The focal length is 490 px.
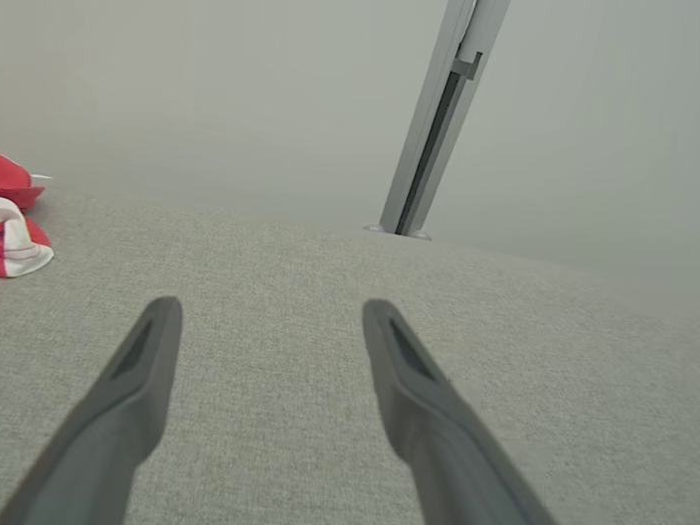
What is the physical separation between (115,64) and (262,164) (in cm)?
23.0

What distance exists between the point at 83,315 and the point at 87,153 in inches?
19.73

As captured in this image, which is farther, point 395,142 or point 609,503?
point 395,142

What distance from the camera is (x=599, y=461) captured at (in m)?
0.250

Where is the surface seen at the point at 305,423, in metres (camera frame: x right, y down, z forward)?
(-0.021, 0.075, 0.223)

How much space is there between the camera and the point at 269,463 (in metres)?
0.201

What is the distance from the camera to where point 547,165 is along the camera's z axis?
0.743 meters

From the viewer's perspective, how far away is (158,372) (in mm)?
80

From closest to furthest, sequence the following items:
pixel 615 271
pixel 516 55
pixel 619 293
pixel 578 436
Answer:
pixel 578 436
pixel 619 293
pixel 516 55
pixel 615 271

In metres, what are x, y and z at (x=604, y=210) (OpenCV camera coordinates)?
(0.381, -0.078, 0.786)

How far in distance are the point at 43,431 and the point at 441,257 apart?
0.321 metres

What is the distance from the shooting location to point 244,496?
18.6cm

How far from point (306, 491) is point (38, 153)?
0.667 metres

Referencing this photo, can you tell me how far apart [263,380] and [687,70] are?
73.3 centimetres

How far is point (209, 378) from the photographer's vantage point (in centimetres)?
23.1

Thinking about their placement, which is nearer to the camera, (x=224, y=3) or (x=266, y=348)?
(x=266, y=348)

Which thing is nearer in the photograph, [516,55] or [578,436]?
[578,436]

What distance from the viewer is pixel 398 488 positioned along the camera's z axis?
20.7 centimetres

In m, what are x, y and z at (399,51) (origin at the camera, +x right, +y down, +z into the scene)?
(0.061, -0.270, 0.642)

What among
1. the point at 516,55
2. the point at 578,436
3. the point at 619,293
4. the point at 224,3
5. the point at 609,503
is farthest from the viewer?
the point at 516,55

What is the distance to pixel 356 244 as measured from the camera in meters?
0.405

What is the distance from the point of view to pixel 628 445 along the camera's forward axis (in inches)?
10.49

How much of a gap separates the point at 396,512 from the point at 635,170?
72.2cm
